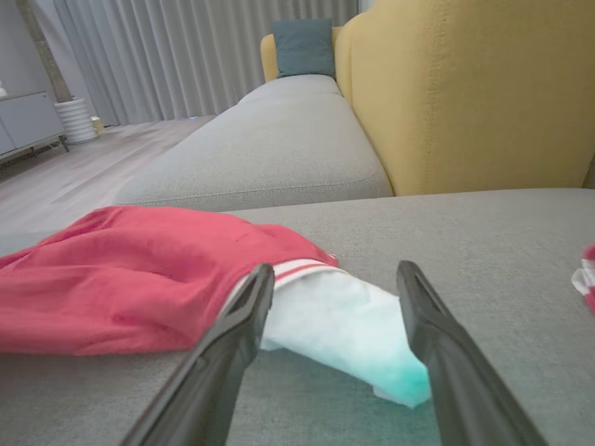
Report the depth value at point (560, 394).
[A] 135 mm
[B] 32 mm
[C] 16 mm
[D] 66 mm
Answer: [A]
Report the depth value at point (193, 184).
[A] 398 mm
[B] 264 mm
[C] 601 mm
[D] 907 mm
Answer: [C]
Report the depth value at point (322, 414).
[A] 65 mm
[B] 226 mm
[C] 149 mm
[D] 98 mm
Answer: [C]
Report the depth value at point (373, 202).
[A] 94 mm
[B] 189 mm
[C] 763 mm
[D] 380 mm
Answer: [D]
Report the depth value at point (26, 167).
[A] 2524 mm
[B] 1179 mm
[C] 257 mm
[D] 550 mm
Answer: [A]
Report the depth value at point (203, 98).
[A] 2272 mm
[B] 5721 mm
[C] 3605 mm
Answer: [C]
